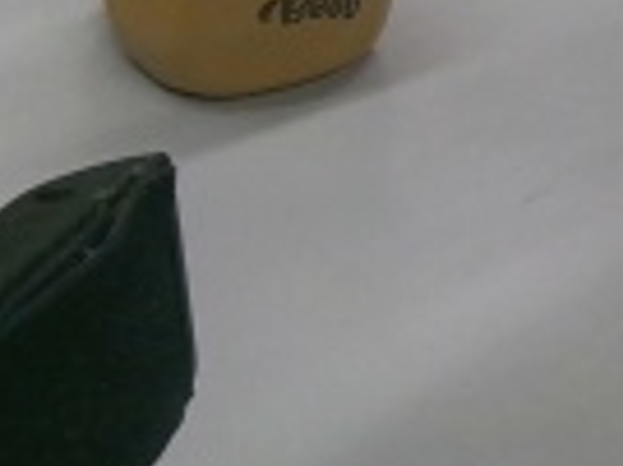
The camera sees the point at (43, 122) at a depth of 0.291 meters.
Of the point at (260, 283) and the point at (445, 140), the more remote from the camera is the point at (445, 140).
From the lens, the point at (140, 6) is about 0.288 meters away.
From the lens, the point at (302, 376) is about 0.238 meters away.
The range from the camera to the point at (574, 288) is 0.263 meters.
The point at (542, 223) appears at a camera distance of 0.280 meters.
